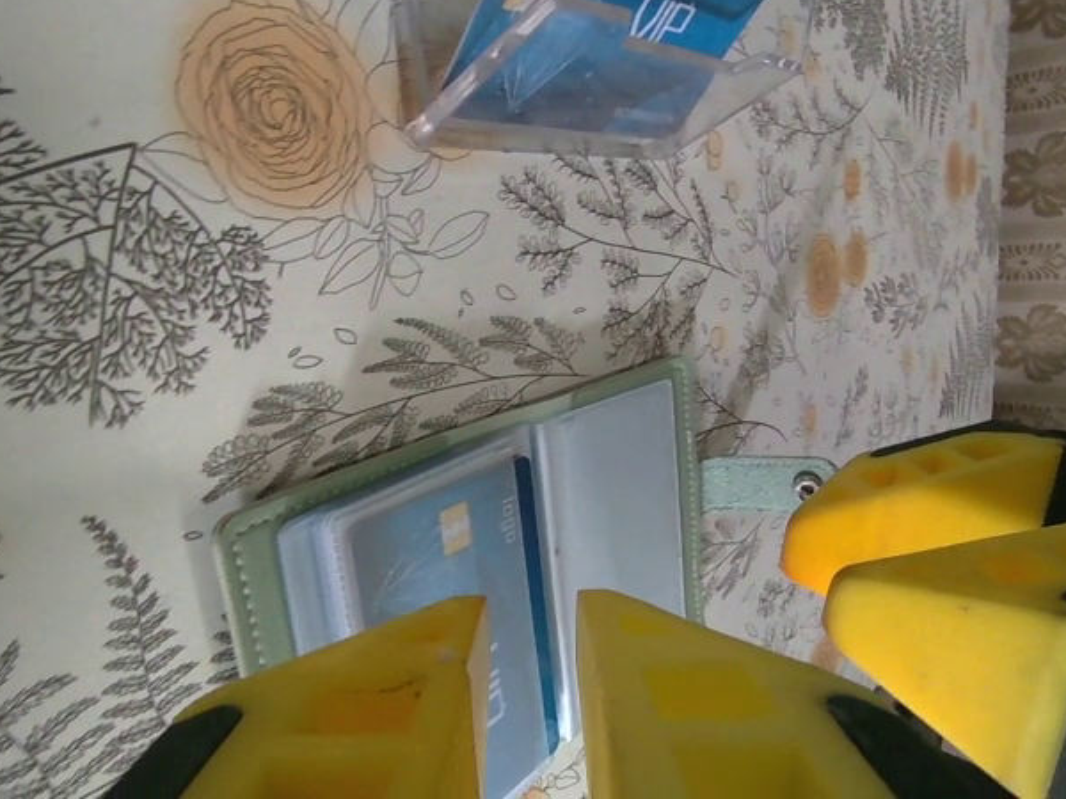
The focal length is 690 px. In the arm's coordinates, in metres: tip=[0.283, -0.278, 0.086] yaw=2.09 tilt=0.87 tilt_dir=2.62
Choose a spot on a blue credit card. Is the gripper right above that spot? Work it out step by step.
Blue credit card: pixel (436, 560)
Going straight down, the gripper lands at: (319, 543)
Offset right in the image ≈ 0.028 m
Offset up in the image ≈ -0.010 m
Image right, in the arm's axes = (cos(yaw), sin(yaw)) = (cos(2.09), sin(2.09)) = (-0.496, 0.868)
Image up, in the arm's axes = (-sin(yaw), cos(yaw)) = (-0.868, -0.496)
Move = offset right × image right + offset up × image up = 0.028 × (-0.496, 0.868) + (-0.010) × (-0.868, -0.496) = (-0.005, 0.029) m
New position = tip + move = (0.283, -0.278) + (-0.005, 0.029) = (0.278, -0.249) m
Length of the move = √((-0.005)² + 0.029²) = 0.029 m
Lined up (within 0.02 m)? 0.029 ≥ 0.02, so no
